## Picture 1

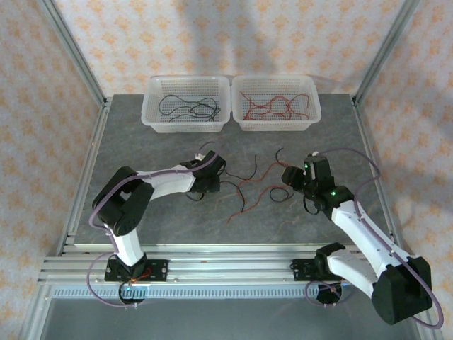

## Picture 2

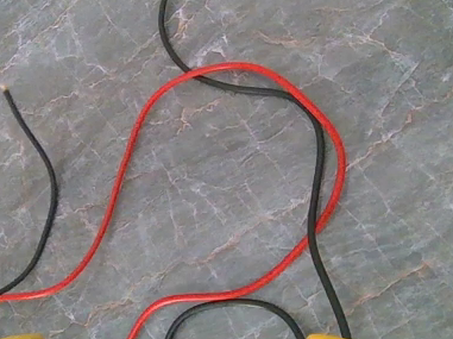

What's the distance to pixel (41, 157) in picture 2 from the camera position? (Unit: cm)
Around 26.3 centimeters.

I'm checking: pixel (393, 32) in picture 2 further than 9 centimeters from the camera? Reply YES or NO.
YES

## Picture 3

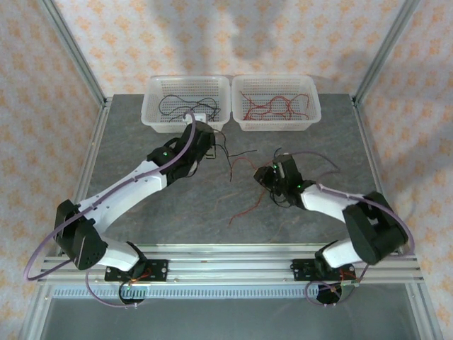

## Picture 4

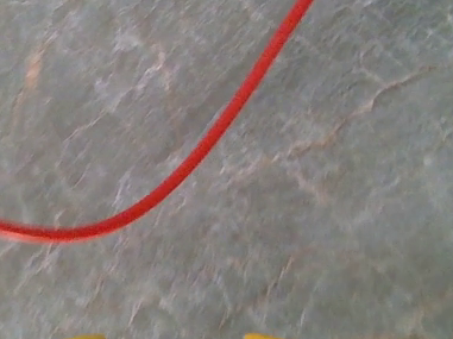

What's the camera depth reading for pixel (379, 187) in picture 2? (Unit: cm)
Pixel (379, 187) in picture 2 sits about 19.8 centimeters away.

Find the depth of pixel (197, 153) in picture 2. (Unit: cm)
I'd say 22.9 centimeters.

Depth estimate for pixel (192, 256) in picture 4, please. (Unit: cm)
It's about 15.7 centimeters away.

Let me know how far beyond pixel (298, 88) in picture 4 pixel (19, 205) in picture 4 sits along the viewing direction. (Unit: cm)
Pixel (19, 205) in picture 4 is 8.5 centimeters farther back.

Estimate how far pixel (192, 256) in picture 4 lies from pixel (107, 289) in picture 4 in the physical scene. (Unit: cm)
I get 4.8 centimeters.

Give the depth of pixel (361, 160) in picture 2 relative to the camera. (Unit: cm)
Around 20.3 centimeters.

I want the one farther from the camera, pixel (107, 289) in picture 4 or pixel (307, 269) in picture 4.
Pixel (107, 289) in picture 4 is farther.

